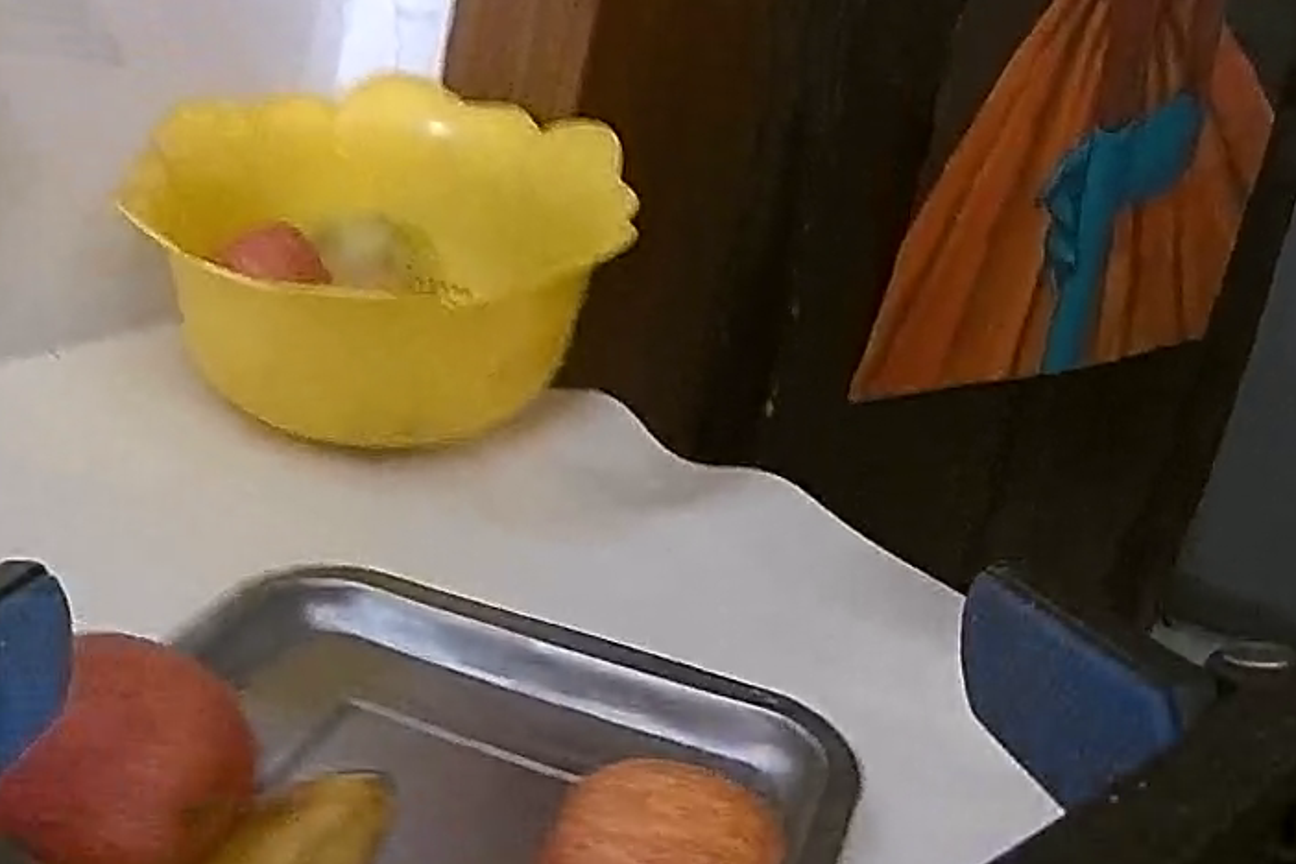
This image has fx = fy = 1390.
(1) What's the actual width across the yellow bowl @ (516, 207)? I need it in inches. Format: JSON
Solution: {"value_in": 7.3}
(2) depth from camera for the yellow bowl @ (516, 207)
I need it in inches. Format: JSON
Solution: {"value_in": 25.2}
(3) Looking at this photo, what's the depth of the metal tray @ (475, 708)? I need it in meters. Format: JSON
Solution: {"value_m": 0.415}
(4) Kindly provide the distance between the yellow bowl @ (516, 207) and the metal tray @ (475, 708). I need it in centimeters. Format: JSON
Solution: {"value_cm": 27.9}
